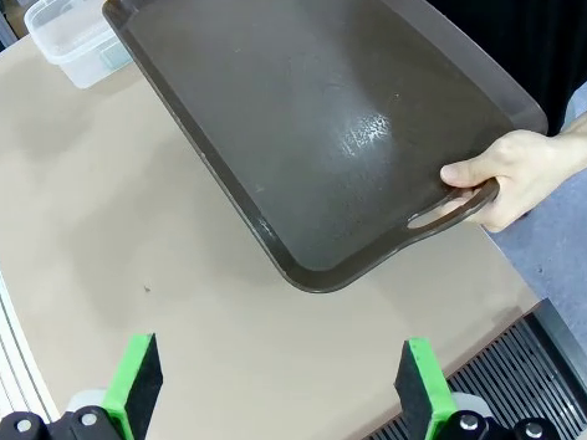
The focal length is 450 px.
- Depth reading at the box at pixel (x=66, y=22) in cm?
= 71.7
- Give the 3D distance separating point (x=219, y=76) and the box at pixel (x=66, y=22). [cm]
= 50.7
- So how far away from us is point (x=219, y=76) in this picture in cm?
= 43.4
- How distant is point (x=443, y=357) from point (x=575, y=239) in cm?
= 131.7
